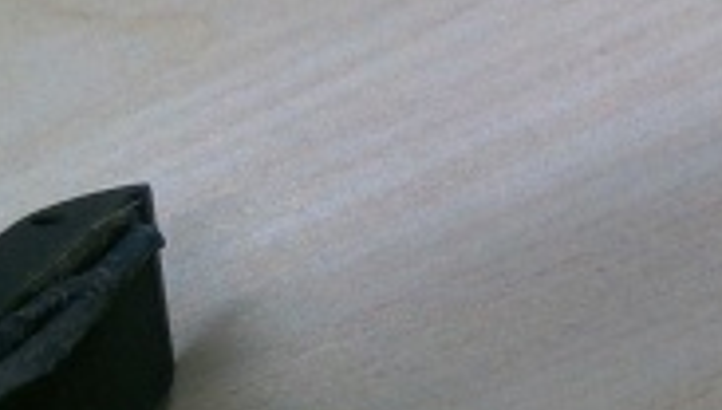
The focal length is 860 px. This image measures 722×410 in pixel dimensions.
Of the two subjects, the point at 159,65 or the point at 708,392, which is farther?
the point at 159,65

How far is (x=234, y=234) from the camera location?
10.8 cm

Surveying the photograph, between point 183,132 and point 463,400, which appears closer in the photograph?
point 463,400

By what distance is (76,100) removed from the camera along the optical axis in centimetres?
12.0

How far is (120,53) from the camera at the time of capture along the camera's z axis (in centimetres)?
12.2

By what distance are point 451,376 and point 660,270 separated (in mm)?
28

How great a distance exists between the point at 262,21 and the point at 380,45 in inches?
0.67

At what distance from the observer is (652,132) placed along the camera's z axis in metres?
0.105

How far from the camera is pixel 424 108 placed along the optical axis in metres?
0.112

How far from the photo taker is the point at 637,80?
0.109 metres

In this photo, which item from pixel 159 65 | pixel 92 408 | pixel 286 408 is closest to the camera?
pixel 92 408

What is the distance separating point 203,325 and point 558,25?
60 millimetres

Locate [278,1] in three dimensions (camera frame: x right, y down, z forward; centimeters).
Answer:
(-1.1, -2.8, 12.2)

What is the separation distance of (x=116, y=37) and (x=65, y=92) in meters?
0.010

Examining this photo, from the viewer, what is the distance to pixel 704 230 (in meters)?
0.099

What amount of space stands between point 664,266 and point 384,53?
47mm

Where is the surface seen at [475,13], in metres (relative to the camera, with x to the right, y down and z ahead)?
(0.016, -0.026, 0.117)

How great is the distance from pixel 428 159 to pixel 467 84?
12 millimetres

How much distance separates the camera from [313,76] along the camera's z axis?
0.381 ft

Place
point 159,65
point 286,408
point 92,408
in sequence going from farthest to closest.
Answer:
point 159,65, point 286,408, point 92,408

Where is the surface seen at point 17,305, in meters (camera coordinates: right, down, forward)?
(-0.026, 0.008, 0.071)

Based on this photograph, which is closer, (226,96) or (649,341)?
(649,341)

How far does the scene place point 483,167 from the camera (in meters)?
0.107
